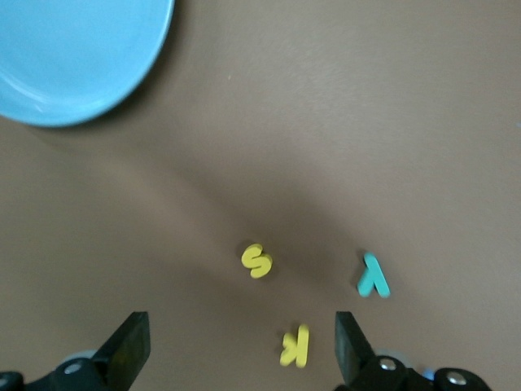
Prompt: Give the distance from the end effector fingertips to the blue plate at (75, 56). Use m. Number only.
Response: 0.220

